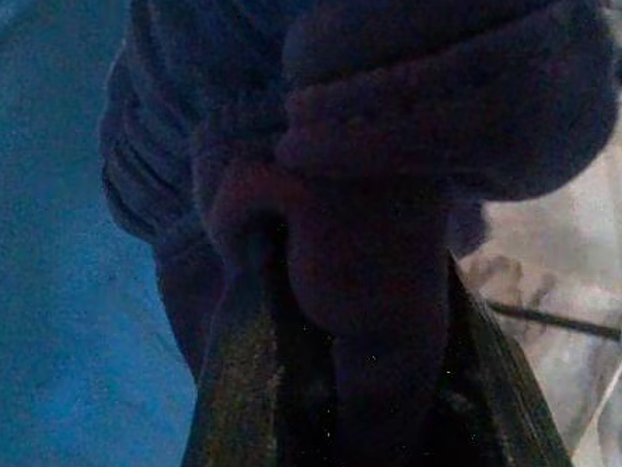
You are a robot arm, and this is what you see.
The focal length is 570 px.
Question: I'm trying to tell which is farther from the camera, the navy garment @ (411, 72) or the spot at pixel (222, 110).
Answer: The spot at pixel (222, 110)

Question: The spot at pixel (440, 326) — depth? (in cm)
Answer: 6.4 cm

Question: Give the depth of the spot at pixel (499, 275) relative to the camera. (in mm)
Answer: 862 mm

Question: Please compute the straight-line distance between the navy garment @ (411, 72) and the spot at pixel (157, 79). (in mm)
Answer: 58 mm

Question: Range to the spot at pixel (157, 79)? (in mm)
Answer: 99 mm

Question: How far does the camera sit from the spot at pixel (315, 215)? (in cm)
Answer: 6.1 cm

